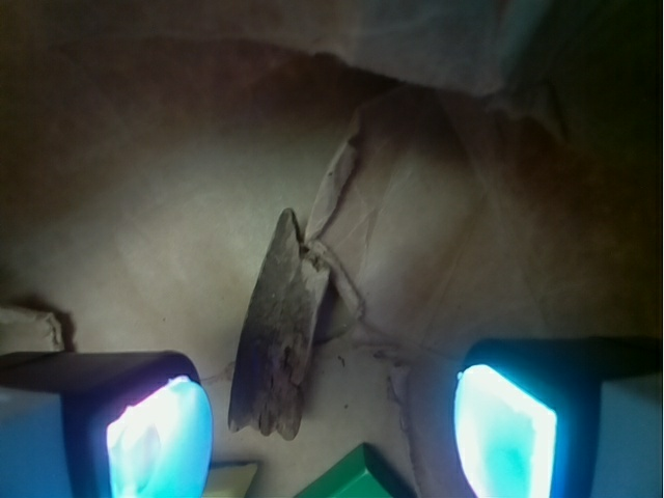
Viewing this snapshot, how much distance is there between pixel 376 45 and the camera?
10.3 centimetres

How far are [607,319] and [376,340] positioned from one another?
2.93 inches

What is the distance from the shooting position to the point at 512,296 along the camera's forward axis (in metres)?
0.10

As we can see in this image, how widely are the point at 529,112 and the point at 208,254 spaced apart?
0.361ft

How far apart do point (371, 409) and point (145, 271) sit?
0.281ft

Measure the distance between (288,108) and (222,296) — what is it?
0.207 ft

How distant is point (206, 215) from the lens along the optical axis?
0.359ft

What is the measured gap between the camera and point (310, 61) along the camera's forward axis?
10.5 cm

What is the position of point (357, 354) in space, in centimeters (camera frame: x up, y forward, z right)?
(-3.1, 10.7, 1.3)

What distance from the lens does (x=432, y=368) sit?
0.347ft

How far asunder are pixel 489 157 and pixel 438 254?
34 mm

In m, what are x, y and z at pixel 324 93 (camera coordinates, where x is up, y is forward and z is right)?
(0.050, 0.105, 0.003)

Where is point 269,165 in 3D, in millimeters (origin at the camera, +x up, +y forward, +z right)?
(28, 107, -15)

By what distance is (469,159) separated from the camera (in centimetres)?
10.3

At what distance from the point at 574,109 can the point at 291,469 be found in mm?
147

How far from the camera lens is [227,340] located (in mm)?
110

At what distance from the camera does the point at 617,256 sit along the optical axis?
10.1 centimetres

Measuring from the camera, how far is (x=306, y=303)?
92mm
